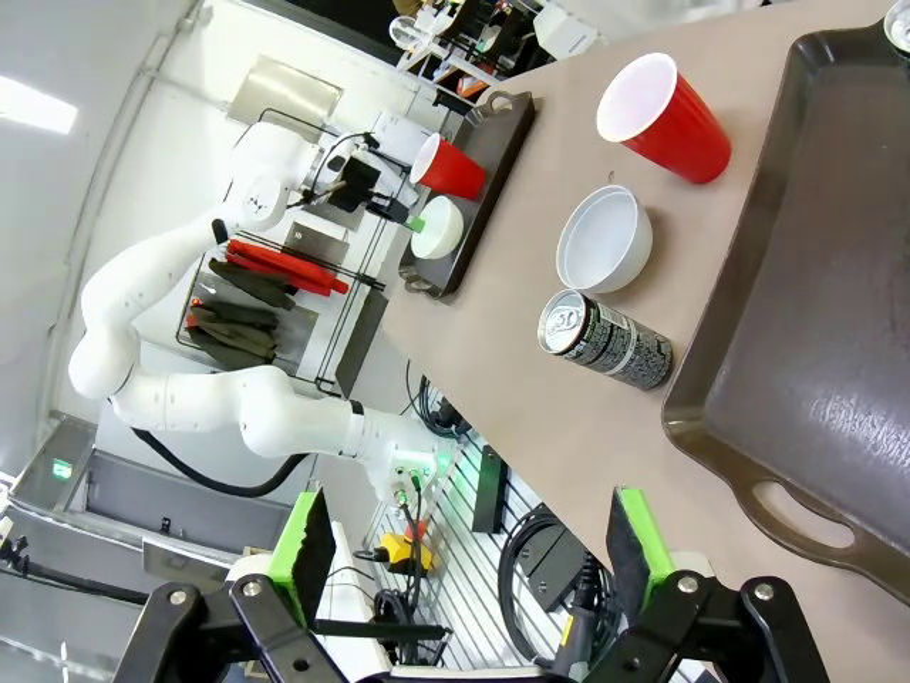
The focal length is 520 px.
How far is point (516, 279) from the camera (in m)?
0.69
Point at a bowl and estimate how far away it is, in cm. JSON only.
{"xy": [605, 241], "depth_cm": 52.9}
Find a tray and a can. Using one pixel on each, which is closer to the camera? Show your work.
Tray: at (788, 394), depth: about 31.0 cm
Can: at (583, 330), depth: about 36.6 cm
Depths: 31.0 < 36.6
Answer: tray
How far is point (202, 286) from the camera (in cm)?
400.5
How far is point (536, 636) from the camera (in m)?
0.63
